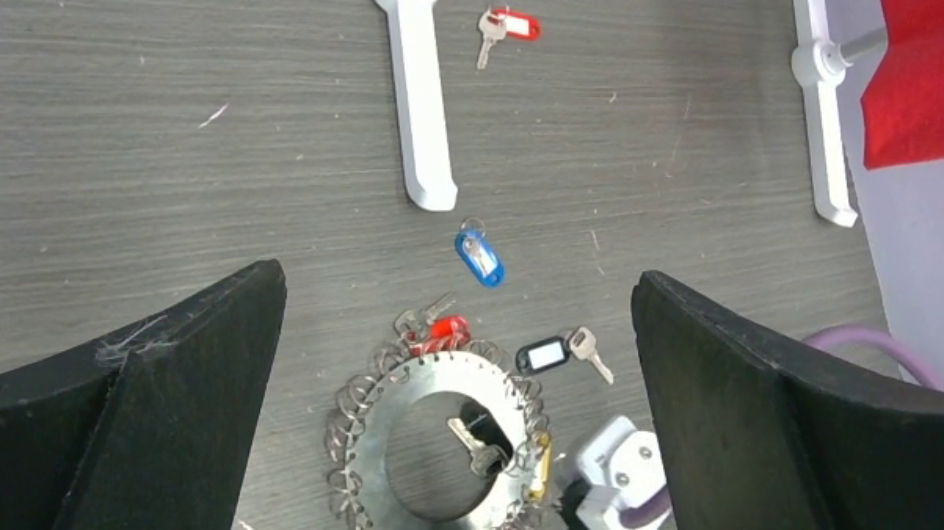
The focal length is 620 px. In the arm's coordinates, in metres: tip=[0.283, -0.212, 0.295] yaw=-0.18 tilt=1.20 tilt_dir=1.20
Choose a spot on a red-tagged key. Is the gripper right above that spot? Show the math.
Red-tagged key: at (522, 27)
Going straight down, the gripper lands at: (273, 343)
Error right in the image ~ 0.183 m
Error up in the image ~ 0.272 m
Image right, in the arm's axes = (cos(yaw), sin(yaw)) = (cos(-0.18), sin(-0.18)) = (0.984, -0.179)
Image up, in the arm's axes = (-sin(yaw), cos(yaw)) = (0.179, 0.984)
Move = error right * image right + error up * image up = 0.183 * (0.984, -0.179) + 0.272 * (0.179, 0.984) = (0.229, 0.235) m
Target = tip + move = (0.283, -0.212) + (0.229, 0.235) = (0.512, 0.023) m
Length of the move = sqrt(0.229**2 + 0.235**2) = 0.328 m
Lined up (within 0.02 m)? 0.328 >= 0.02, so no
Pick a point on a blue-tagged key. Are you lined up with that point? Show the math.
Blue-tagged key: at (474, 250)
Going straight down, the gripper lands at: (273, 343)
Error right in the image ~ 0.140 m
Error up in the image ~ 0.073 m
Image right, in the arm's axes = (cos(yaw), sin(yaw)) = (cos(-0.18), sin(-0.18)) = (0.984, -0.179)
Image up, in the arm's axes = (-sin(yaw), cos(yaw)) = (0.179, 0.984)
Move = error right * image right + error up * image up = 0.140 * (0.984, -0.179) + 0.073 * (0.179, 0.984) = (0.151, 0.047) m
Target = tip + move = (0.283, -0.212) + (0.151, 0.047) = (0.434, -0.165) m
Length of the move = sqrt(0.151**2 + 0.047**2) = 0.158 m
Lined up (within 0.02 m)? 0.158 >= 0.02, so no
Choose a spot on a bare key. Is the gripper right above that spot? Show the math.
Bare key: at (582, 344)
Going straight down, the gripper lands at: (273, 343)
Error right in the image ~ 0.240 m
Error up in the image ~ 0.007 m
Image right, in the arm's axes = (cos(yaw), sin(yaw)) = (cos(-0.18), sin(-0.18)) = (0.984, -0.179)
Image up, in the arm's axes = (-sin(yaw), cos(yaw)) = (0.179, 0.984)
Move = error right * image right + error up * image up = 0.240 * (0.984, -0.179) + 0.007 * (0.179, 0.984) = (0.237, -0.036) m
Target = tip + move = (0.283, -0.212) + (0.237, -0.036) = (0.520, -0.248) m
Length of the move = sqrt(0.237**2 + (-0.036)**2) = 0.240 m
Lined up (within 0.02 m)? 0.240 >= 0.02, so no
